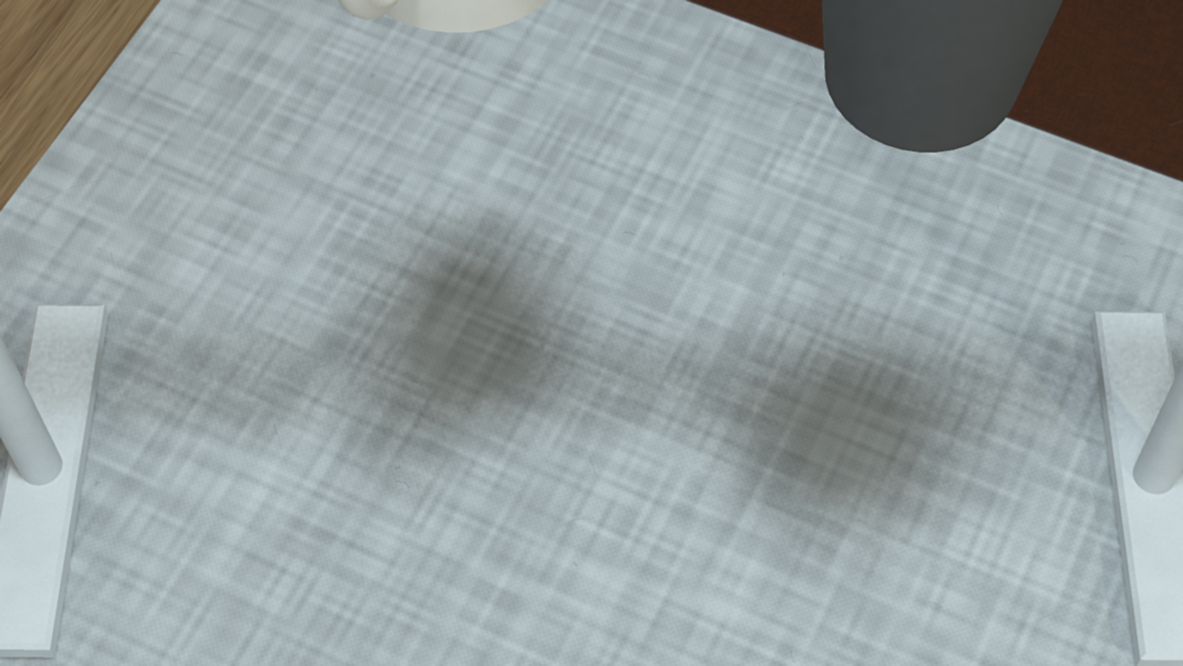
Q1. How far from the camera would you say the spot at (40, 317) is? Answer in millimetres.
A1. About 895 mm

Q2. How far from the camera would you say the spot at (1129, 523) is? Answer in millimetres.
A2. About 840 mm

Q3. How far from the camera would you say the spot at (553, 97) is? Answer in millimetres.
A3. About 969 mm

Q4. How far from the camera would you say the spot at (948, 69) is? Answer in millimetres.
A4. About 546 mm

Q5. How far from the camera would you say the spot at (297, 507) is? Answer in millimetres.
A5. About 861 mm

Q6. How far from the camera would you say the spot at (348, 252) is? Answer in millimetres.
A6. About 926 mm

Q7. What's the spatial distance between the spot at (1129, 523) and the spot at (40, 317)? Answer in millimetres.
A7. About 467 mm

